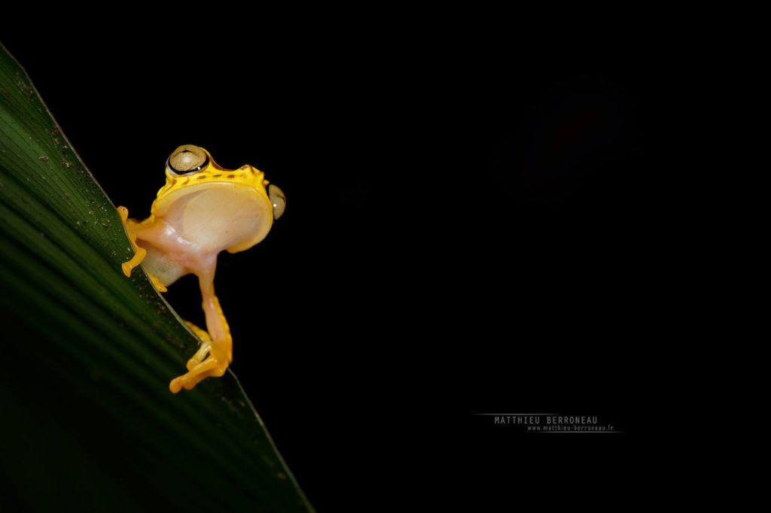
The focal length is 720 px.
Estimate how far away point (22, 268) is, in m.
0.040
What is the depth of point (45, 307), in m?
0.041
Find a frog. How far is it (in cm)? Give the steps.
Position in the image: (200, 238)
Opposite edges: (187, 389), (210, 153)
Size in the image = sqrt((210 - 187)^2 + (389 - 153)^2) = 237 px
Physical size: about 2.3 cm
Distance = focal length * physical size / size in the image = 720 * 2.3 / 237 = 7.0 cm
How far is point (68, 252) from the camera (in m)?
0.043
